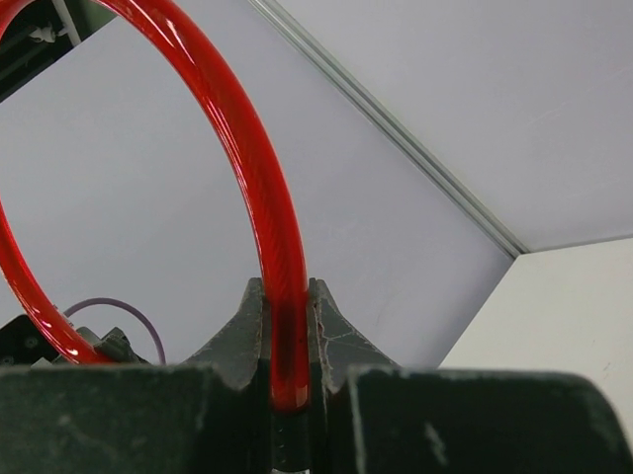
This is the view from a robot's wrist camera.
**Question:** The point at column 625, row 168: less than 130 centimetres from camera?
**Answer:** yes

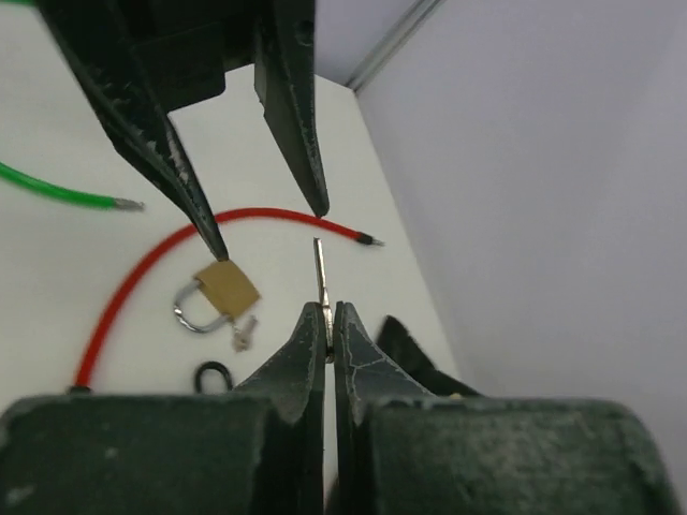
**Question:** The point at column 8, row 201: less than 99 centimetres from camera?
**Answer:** yes

